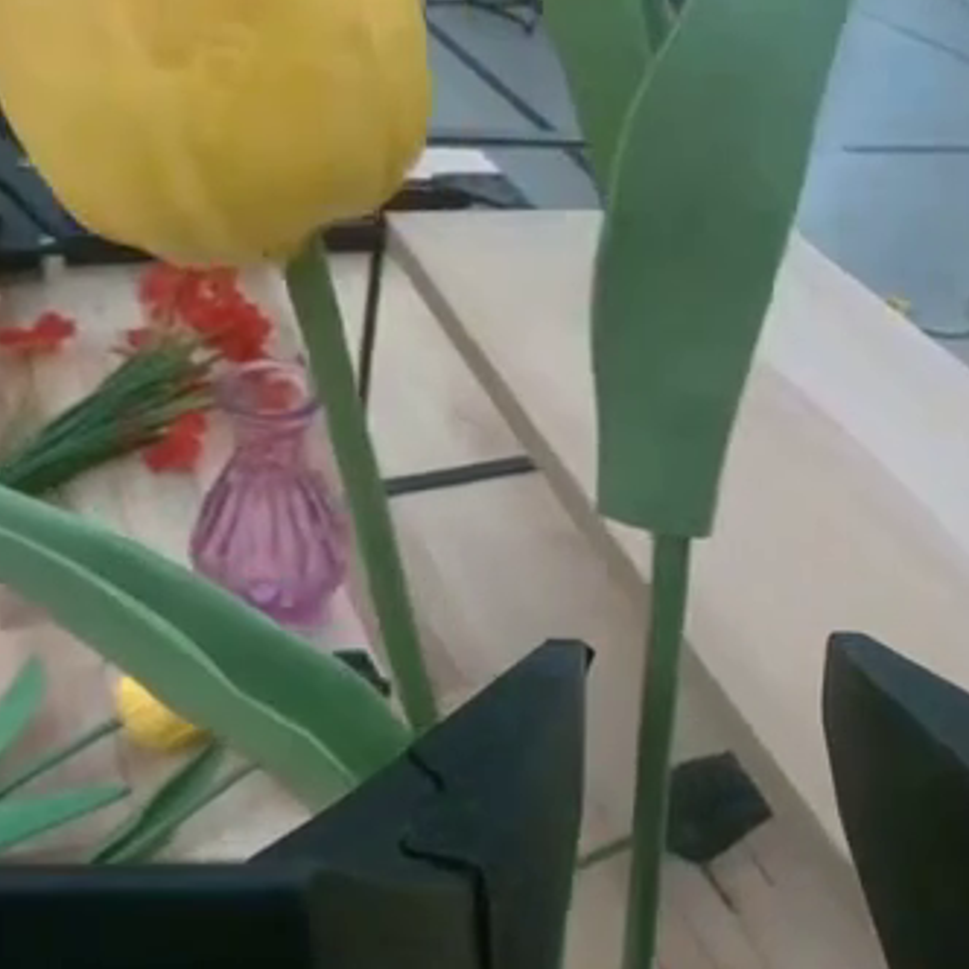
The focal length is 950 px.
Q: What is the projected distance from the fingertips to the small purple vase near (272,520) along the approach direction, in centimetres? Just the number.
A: 23.9
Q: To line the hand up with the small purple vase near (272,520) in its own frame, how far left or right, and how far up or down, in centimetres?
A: left by 14.2 and down by 7.6
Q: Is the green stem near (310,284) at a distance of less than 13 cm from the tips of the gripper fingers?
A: yes
